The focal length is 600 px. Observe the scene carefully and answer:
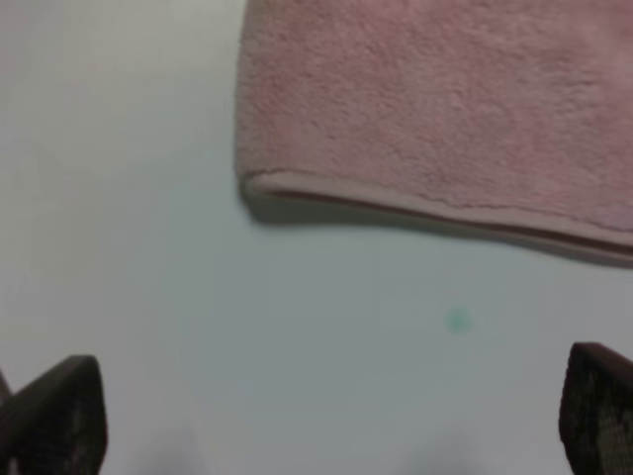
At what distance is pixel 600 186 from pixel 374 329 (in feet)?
0.303

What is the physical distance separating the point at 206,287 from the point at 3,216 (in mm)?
71

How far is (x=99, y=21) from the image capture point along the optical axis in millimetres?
202

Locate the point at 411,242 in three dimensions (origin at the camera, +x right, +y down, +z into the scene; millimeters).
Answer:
(34, 1, 220)

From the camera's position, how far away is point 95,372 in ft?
0.388

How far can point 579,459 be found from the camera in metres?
0.113

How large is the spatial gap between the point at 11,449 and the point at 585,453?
0.097 m

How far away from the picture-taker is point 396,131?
0.648 feet

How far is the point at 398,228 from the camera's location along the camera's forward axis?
0.718 feet

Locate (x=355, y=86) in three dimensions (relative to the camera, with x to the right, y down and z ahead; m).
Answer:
(0.012, -0.049, 0.196)

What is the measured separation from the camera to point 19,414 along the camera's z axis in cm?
9.6

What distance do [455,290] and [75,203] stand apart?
0.138m

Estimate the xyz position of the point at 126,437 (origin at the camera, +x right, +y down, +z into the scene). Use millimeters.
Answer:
(-68, 70, 214)

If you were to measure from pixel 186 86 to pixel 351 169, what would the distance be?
64mm

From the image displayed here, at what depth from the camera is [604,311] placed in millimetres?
230

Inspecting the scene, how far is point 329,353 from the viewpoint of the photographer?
8.64 inches

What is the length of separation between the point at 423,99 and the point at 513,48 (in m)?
0.035

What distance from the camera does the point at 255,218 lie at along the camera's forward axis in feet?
0.699
